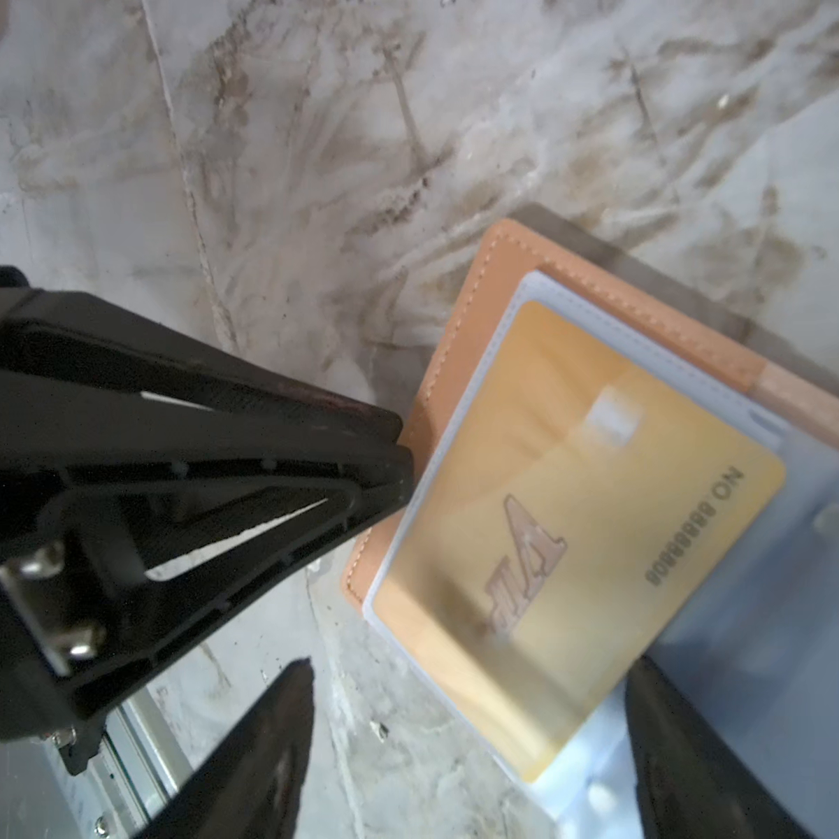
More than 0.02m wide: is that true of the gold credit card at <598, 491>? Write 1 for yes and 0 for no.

1

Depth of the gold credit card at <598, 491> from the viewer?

90mm.

